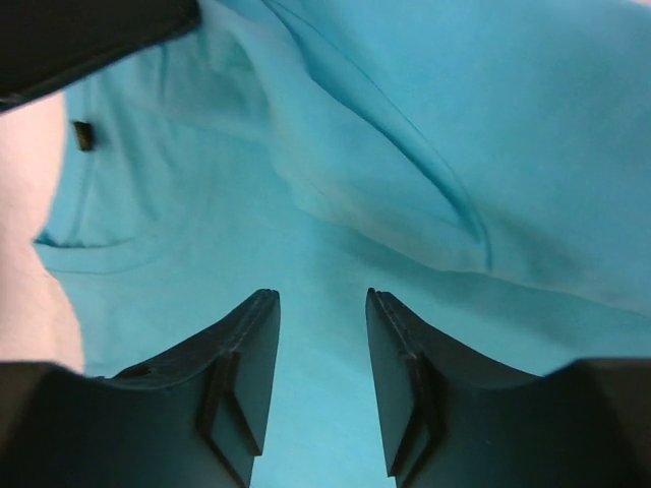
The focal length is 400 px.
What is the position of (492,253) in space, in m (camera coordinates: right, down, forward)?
(0.065, 0.004, 0.152)

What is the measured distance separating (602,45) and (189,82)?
161 millimetres

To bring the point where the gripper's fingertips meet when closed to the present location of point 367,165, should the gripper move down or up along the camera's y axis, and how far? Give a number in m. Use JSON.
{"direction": "up", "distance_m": 0.047}

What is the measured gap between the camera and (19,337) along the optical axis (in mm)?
325

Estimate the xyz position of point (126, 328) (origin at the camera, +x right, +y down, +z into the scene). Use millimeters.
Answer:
(-129, 57, 261)

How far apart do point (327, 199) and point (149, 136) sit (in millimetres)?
106

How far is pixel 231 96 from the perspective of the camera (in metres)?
0.178

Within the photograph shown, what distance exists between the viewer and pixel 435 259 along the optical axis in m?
0.156

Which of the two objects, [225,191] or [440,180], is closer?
[440,180]

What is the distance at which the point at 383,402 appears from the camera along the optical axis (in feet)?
0.354

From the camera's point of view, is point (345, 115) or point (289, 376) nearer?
point (345, 115)

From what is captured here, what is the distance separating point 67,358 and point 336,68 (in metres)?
0.298

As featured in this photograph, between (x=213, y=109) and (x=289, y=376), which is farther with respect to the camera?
(x=289, y=376)

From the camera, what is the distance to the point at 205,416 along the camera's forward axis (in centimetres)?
6.1

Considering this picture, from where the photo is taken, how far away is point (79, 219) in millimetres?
248

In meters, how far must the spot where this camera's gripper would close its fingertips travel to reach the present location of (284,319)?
0.061

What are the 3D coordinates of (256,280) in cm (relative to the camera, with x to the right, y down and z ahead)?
(-3.4, 1.9, 20.4)

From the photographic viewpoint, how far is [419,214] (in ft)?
0.489

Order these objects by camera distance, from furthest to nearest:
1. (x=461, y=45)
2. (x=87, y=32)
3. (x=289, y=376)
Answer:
(x=289, y=376)
(x=461, y=45)
(x=87, y=32)

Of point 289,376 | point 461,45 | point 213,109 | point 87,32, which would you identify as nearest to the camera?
point 87,32

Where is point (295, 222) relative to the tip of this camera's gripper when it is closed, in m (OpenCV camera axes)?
(-0.010, -0.028, 0.035)

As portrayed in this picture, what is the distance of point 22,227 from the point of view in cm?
27.7

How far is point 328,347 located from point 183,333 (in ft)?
0.311

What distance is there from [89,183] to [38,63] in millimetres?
146

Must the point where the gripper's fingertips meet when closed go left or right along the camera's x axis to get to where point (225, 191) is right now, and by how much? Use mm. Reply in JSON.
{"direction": "left", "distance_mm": 45}

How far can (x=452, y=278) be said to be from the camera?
0.533 feet

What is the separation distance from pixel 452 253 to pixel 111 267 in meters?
0.206
